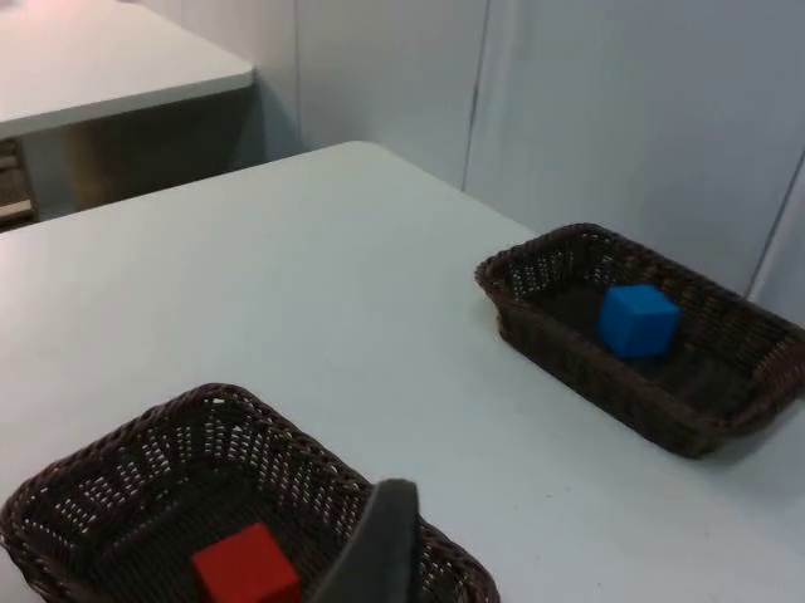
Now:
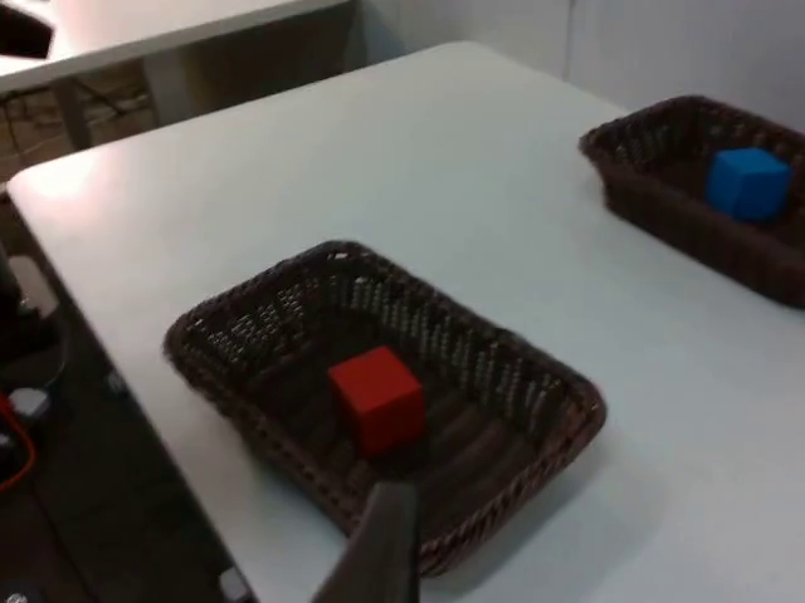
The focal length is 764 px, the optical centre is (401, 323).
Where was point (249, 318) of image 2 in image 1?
[106, 479]
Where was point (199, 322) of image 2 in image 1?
[44, 491]
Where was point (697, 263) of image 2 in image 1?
[591, 402]
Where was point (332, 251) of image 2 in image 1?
[209, 396]
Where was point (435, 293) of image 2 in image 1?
[321, 453]
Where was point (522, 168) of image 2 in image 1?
[418, 287]
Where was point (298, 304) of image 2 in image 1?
[165, 458]
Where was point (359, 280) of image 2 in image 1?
[237, 429]
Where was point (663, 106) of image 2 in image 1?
[556, 234]
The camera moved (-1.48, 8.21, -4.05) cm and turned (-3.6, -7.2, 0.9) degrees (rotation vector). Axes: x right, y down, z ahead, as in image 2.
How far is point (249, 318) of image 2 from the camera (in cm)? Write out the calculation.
Match in image 1: (106, 479)
Lens distortion: small
With the camera's turn undone = (106, 479) rotated by (3.6, 7.2, -0.9) degrees = (216, 428)
Parallax in y = 428 − 318 = 110 px
Pixels from centre = 428 − 323 = 105 px
Depth = (focal length × move down − pixels from centre × move ahead) ÷ parallax = (764 × 8.21 − 105 × (-4.05)) ÷ 110 = (6272.44 − (-425.25)) ÷ 110 = 6697.69 ÷ 110 = 60.9 cm
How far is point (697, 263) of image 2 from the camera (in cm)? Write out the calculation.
Match in image 1: (591, 402)
Lens distortion: small
With the camera's turn undone = (591, 402) rotated by (3.6, 7.2, -0.9) degrees = (697, 352)
Parallax in y = 352 − 263 = 89 px
Pixels from centre = 352 − 323 = 29 px
Depth = (focal length × move down − pixels from centre × move ahead) ÷ parallax = (764 × 8.21 − 29 × (-4.05)) ÷ 89 = (6272.44 − (-117.45)) ÷ 89 = 6389.89 ÷ 89 = 71.8 cm
